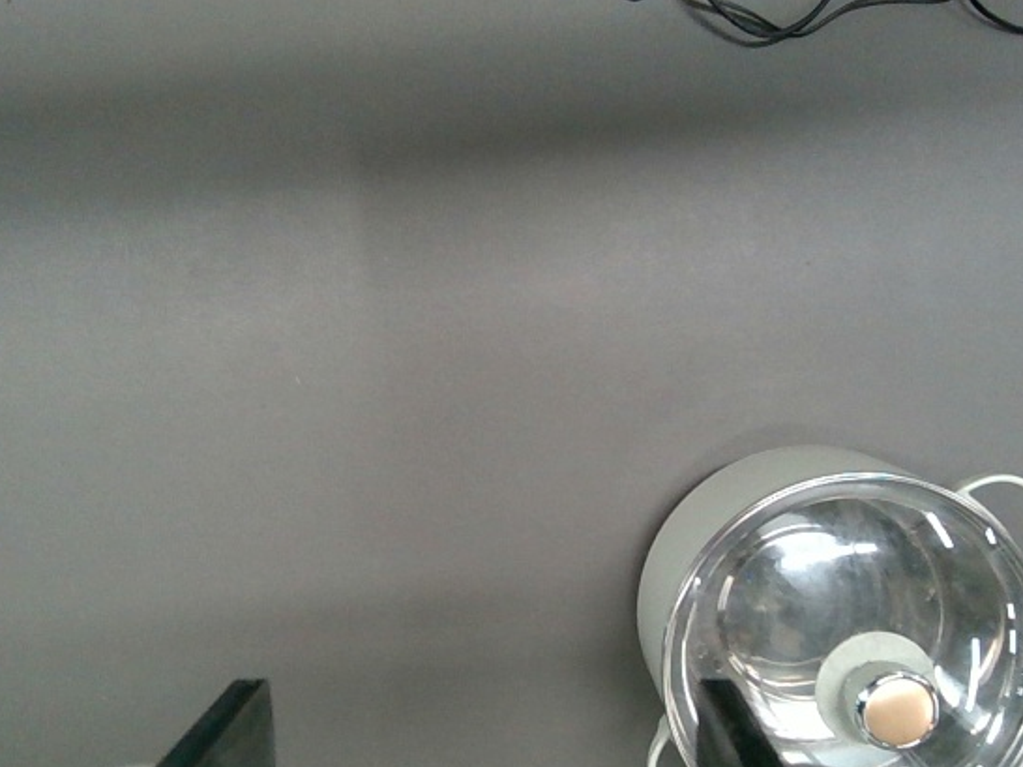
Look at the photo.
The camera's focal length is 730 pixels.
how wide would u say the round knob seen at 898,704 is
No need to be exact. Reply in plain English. The true width of the round knob seen at 898,704 is 4 cm.
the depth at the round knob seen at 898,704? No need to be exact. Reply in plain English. The round knob seen at 898,704 has a depth from the camera of 39 cm.
